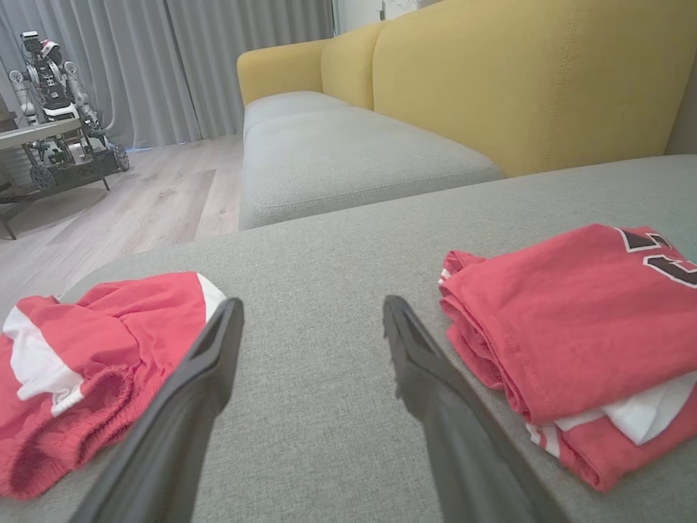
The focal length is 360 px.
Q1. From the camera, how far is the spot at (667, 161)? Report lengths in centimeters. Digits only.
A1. 57.9

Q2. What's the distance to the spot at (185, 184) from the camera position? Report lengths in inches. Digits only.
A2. 78.1

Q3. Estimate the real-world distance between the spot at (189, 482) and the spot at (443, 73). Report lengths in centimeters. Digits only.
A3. 108.2

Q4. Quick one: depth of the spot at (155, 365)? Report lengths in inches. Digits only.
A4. 10.0

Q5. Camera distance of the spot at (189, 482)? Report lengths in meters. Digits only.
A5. 0.065

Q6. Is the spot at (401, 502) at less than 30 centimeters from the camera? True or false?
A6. True

